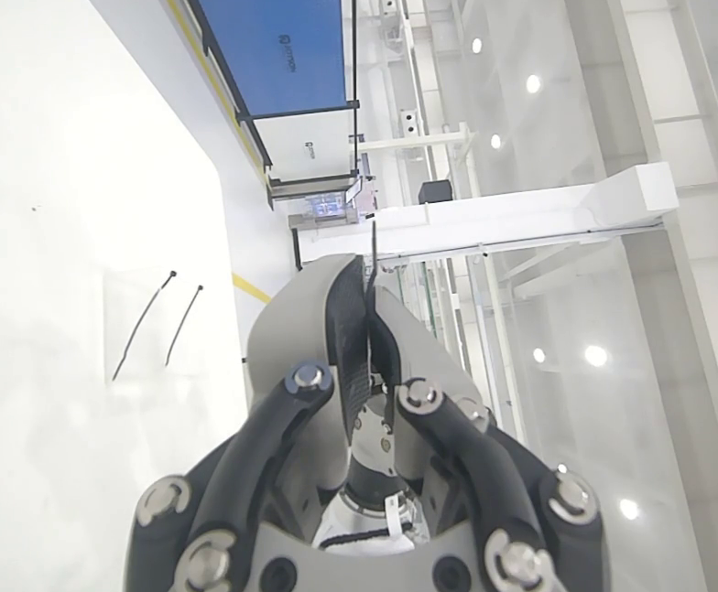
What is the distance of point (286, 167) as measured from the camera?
279.6 cm

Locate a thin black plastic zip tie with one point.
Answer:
(375, 246)

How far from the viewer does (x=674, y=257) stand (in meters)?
2.582

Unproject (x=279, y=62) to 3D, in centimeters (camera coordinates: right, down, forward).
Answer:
(-41.7, -123.6, 214.9)

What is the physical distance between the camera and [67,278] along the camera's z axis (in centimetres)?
29.5

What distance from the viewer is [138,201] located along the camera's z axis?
41.0 centimetres

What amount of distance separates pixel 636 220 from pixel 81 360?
2.811m

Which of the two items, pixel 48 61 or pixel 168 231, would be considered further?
pixel 168 231

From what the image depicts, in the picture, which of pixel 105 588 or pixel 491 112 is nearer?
pixel 105 588

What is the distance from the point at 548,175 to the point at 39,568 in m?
3.986

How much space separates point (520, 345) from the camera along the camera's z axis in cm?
451.3

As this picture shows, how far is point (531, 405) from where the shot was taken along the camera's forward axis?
4.411 meters

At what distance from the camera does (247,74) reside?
2.206 metres

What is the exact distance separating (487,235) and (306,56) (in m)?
1.625

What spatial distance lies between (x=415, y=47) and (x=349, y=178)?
10.147 feet

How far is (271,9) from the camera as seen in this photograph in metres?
1.913

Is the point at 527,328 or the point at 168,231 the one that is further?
the point at 527,328

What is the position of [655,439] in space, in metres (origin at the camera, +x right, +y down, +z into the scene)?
(2.091, 1.009, 2.885)
